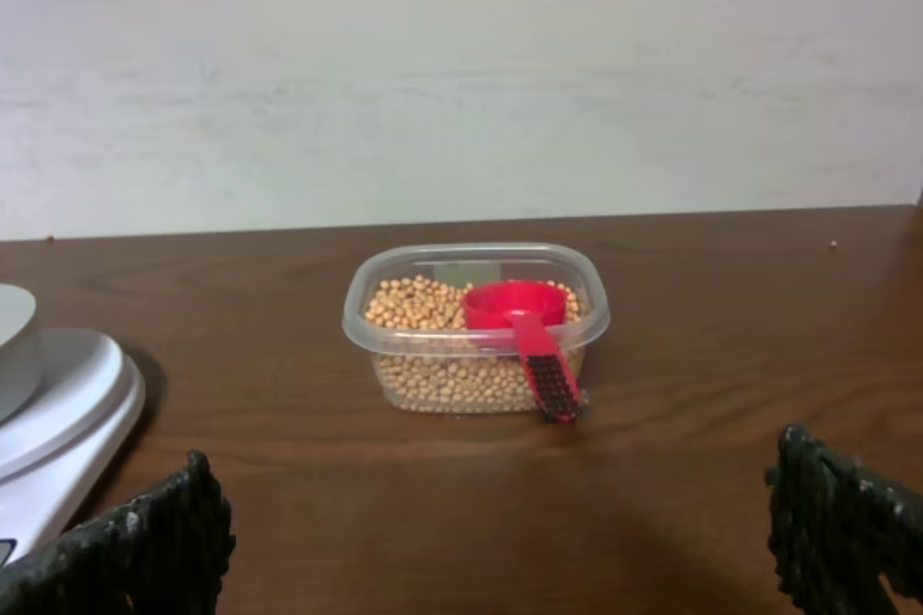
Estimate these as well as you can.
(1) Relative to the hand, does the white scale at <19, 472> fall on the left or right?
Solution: Left, no doubt.
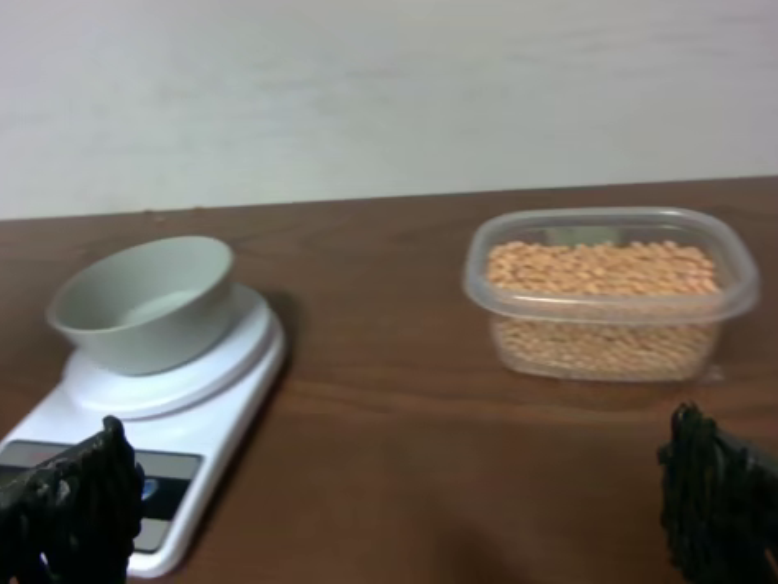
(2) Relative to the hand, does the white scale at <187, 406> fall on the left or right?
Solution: Left, no doubt.
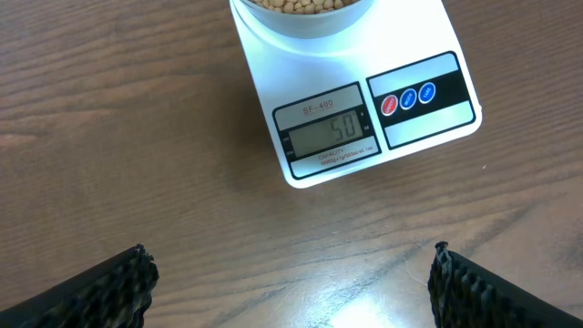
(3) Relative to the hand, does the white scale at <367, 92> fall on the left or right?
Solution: Right, no doubt.
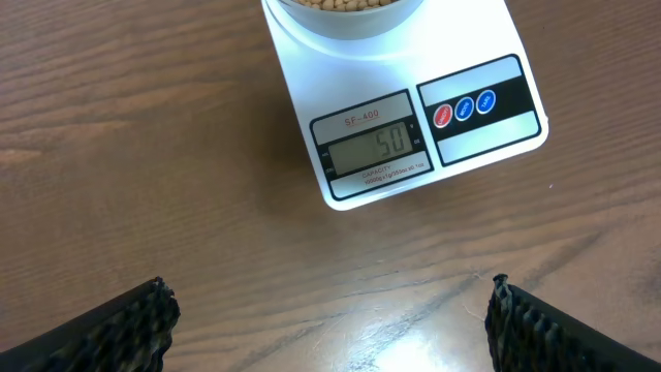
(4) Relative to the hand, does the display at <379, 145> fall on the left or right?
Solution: Right, no doubt.
